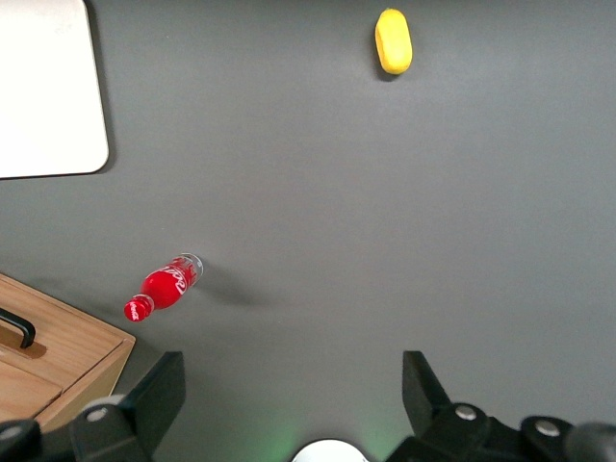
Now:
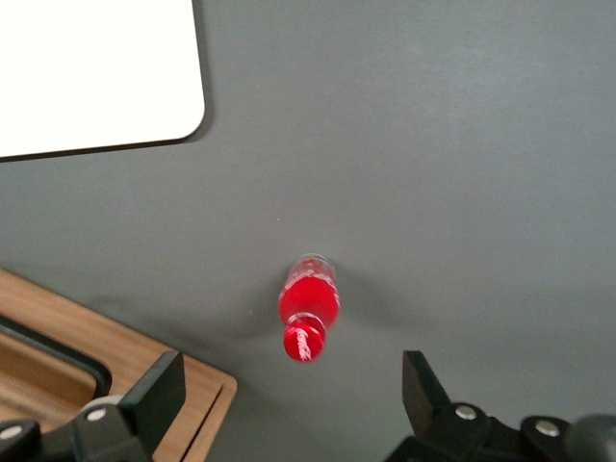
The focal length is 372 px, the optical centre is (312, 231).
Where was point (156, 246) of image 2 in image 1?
[78, 245]
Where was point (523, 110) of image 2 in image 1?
[331, 159]
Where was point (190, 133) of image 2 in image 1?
[98, 168]
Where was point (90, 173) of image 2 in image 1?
[30, 193]
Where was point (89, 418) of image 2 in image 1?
on the gripper
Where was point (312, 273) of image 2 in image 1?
[165, 269]
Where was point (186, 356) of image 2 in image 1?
[100, 321]
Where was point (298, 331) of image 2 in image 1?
[131, 304]
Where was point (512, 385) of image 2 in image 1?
[327, 347]
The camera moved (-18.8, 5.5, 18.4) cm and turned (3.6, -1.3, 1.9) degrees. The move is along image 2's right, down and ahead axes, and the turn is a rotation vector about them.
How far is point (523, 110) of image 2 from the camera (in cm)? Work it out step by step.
In image 1: (331, 159)
Lens distortion: small
With the camera's turn undone = (331, 159) rotated by (-3.6, 1.3, -1.9) degrees = (337, 182)
Shift in x = 337 - 523 = -186 px
Pixels from centre = 337 - 312 = 25 px
Depth = (focal length * move right - pixels from centre * move ahead) / shift = (372 * (-18.8) - 25 * 18.4) / (-186) = (-6993.6 - 460) / (-186) = -7453.6 / (-186) = 40.1 cm
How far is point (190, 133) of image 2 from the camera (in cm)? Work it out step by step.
In image 1: (98, 168)
Lens distortion: small
With the camera's turn undone = (98, 168) rotated by (-3.6, 1.3, -1.9) degrees = (109, 199)
Shift in x = 109 - 190 = -81 px
Pixels from centre = 109 - 312 = -203 px
Depth = (focal length * move right - pixels from centre * move ahead) / shift = (372 * (-18.8) - (-203) * 18.4) / (-81) = (-6993.6 - (-3735.2)) / (-81) = -3258.4 / (-81) = 40.2 cm
